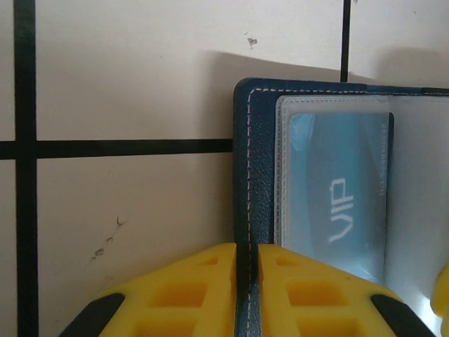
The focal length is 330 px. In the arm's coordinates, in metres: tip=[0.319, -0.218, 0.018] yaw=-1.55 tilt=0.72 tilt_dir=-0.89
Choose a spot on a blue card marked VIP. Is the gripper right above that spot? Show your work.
Blue card marked VIP: at (336, 188)
Going straight down, the gripper lands at: (248, 259)
Gap right in the picture ≈ 0.032 m
Gap up in the picture ≈ 0.017 m
Picture right, in the arm's axes = (cos(yaw), sin(yaw)) = (cos(-1.55), sin(-1.55)) = (0.021, -1.000)
Picture up, in the arm's axes = (-sin(yaw), cos(yaw)) = (1.000, 0.021)
Move = gap right * picture right + gap up * picture up = 0.032 * (0.021, -1.000) + 0.017 * (1.000, 0.021) = (0.018, -0.032) m
Goal = tip + move = (0.319, -0.218) + (0.018, -0.032) = (0.337, -0.250) m
Length of the move = sqrt(0.018^2 + (-0.032)^2) = 0.037 m
Lined up (within 0.02 m)? 0.037 >= 0.02, so no
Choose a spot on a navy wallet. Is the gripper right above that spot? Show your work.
Navy wallet: at (254, 154)
Going straight down, the gripper lands at: (248, 259)
Gap right in the picture ≈ 0.000 m
Gap up in the picture ≈ 0.030 m
Picture right, in the arm's axes = (cos(yaw), sin(yaw)) = (cos(-1.55), sin(-1.55)) = (0.021, -1.000)
Picture up, in the arm's axes = (-sin(yaw), cos(yaw)) = (1.000, 0.021)
Move = gap right * picture right + gap up * picture up = 0.000 * (0.021, -1.000) + 0.030 * (1.000, 0.021) = (0.030, 0.001) m
Goal = tip + move = (0.319, -0.218) + (0.030, 0.001) = (0.349, -0.217) m
Length of the move = sqrt(0.030^2 + 0.001^2) = 0.030 m
Lined up (within 0.02 m)? 0.030 >= 0.02, so no
